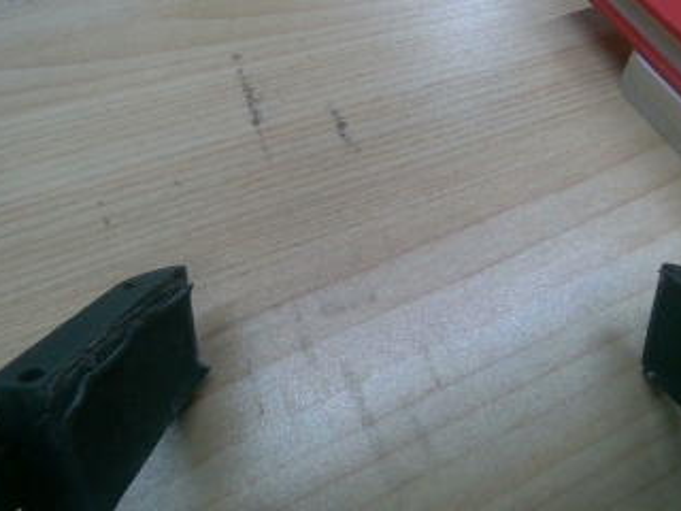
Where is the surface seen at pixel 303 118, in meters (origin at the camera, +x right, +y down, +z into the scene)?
(-0.010, -0.038, 0.128)

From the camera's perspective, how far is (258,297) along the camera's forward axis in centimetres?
10.6

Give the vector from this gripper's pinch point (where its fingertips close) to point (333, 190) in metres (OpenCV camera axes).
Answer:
(-0.019, -0.024, 0.005)

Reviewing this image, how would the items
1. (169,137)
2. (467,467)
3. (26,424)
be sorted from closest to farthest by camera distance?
(26,424) < (467,467) < (169,137)

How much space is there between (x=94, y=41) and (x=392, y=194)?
0.108 meters

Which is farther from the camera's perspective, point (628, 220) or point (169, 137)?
point (169, 137)

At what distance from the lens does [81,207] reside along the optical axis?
12.0 cm

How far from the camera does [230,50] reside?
14.2cm

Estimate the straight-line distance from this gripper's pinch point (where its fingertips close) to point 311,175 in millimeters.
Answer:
38

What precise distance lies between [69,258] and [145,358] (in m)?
0.057

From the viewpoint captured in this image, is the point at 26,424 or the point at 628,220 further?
the point at 628,220

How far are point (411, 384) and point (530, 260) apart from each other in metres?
0.040

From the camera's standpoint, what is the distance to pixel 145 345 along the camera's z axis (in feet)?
0.235

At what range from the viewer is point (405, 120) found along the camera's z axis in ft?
0.412

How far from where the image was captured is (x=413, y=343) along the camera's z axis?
0.322ft

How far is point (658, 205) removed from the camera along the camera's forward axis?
10.9cm

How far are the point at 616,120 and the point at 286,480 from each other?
0.122 m

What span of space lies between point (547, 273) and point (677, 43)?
0.213ft

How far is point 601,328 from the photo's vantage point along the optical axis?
0.096m

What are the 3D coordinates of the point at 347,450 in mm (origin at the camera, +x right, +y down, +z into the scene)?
(2, 38, 90)

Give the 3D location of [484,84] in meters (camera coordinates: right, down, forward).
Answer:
(0.041, -0.049, 0.130)

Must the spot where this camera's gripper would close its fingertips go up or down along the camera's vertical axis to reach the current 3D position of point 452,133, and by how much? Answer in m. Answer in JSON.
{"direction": "up", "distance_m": 0.040}

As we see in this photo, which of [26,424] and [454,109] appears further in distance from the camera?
[454,109]

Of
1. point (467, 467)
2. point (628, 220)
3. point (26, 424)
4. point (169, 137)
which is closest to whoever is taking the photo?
point (26, 424)

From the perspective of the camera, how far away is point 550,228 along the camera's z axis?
10.8 cm

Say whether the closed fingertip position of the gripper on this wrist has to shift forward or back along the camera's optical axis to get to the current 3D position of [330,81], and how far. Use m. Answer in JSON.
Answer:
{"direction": "forward", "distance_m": 0.021}
